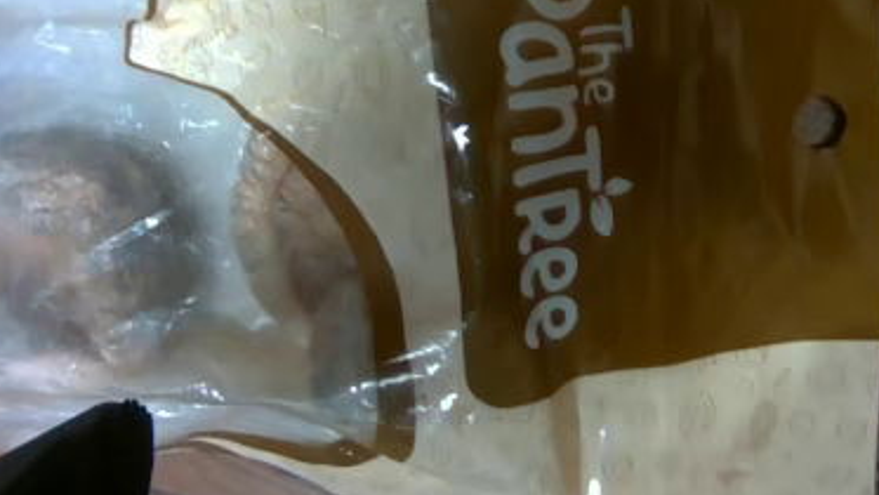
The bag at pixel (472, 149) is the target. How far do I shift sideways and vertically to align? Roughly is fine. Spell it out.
one centimetre left; three centimetres up

